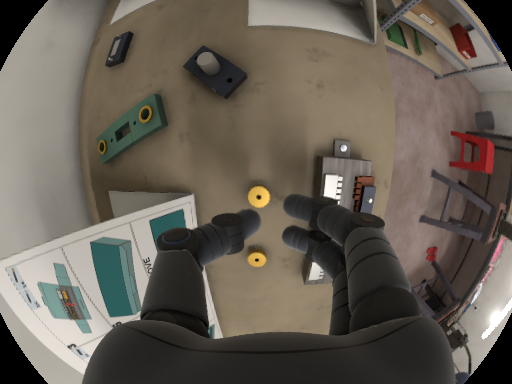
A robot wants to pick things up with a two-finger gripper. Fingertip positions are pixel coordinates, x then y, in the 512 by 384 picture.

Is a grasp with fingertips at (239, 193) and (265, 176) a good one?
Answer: No

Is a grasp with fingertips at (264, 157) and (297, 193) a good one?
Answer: No

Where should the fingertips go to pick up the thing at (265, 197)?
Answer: [[240, 190], [278, 197]]

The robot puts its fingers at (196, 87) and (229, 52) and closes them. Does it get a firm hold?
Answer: Yes

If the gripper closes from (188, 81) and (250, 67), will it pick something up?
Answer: Yes

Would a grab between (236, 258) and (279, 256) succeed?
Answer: Yes

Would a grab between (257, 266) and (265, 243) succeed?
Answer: Yes

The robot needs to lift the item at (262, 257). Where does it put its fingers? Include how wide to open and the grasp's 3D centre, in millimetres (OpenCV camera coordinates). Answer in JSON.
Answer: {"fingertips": [[240, 253], [273, 256]], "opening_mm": 49, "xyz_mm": [2, 94, 242]}

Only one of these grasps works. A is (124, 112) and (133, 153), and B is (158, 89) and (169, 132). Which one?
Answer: A

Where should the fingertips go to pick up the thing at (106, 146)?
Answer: [[125, 108], [134, 155]]

